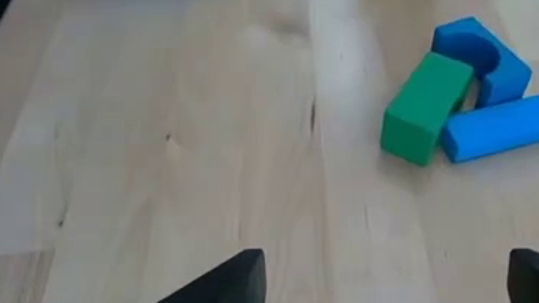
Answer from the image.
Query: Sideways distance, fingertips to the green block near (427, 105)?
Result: 3.7cm to the right, more or less.
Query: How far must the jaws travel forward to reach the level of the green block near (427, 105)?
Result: 17.0cm along the approach axis.
